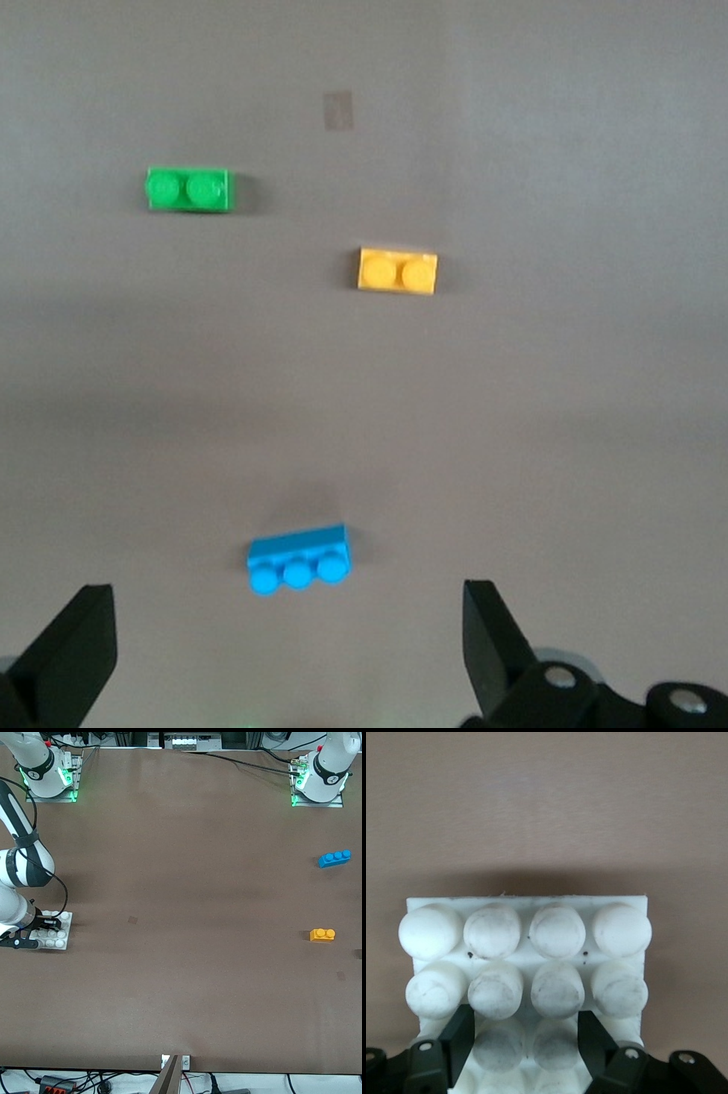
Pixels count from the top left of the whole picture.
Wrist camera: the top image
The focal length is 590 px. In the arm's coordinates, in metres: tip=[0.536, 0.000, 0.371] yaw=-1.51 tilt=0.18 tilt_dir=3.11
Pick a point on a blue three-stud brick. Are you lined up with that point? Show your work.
Blue three-stud brick: at (296, 561)
Going straight down, the gripper lands at: (324, 326)
Error right in the picture ≈ -0.030 m
Error up in the picture ≈ -0.211 m
Picture right, in the arm's axes = (cos(yaw), sin(yaw)) = (cos(-1.51), sin(-1.51)) = (0.061, -0.998)
Picture up, in the arm's axes = (-sin(yaw), cos(yaw)) = (0.998, 0.061)
Move = error right · picture right + error up · picture up = -0.030 · (0.061, -0.998) + (-0.211) · (0.998, 0.061) = (-0.212, 0.017) m
New position = tip + move = (0.536, 0.000) + (-0.212, 0.017) = (0.324, 0.017) m
Length of the move = √((-0.212)² + 0.017²) = 0.213 m
Lined up (within 0.02 m)? 0.213 ≥ 0.02, so no
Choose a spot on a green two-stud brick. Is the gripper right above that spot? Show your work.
Green two-stud brick: at (190, 188)
Going straight down, the gripper lands at: (324, 326)
Error right in the picture ≈ -0.101 m
Error up in the picture ≈ 0.119 m
Picture right, in the arm's axes = (cos(yaw), sin(yaw)) = (cos(-1.51), sin(-1.51)) = (0.061, -0.998)
Picture up, in the arm's axes = (-sin(yaw), cos(yaw)) = (0.998, 0.061)
Move = error right · picture right + error up · picture up = -0.101 · (0.061, -0.998) + 0.119 · (0.998, 0.061) = (0.113, 0.108) m
New position = tip + move = (0.536, 0.000) + (0.113, 0.108) = (0.649, 0.108) m
Length of the move = √(0.113² + 0.108²) = 0.156 m
Lined up (within 0.02 m)? 0.156 ≥ 0.02, so no
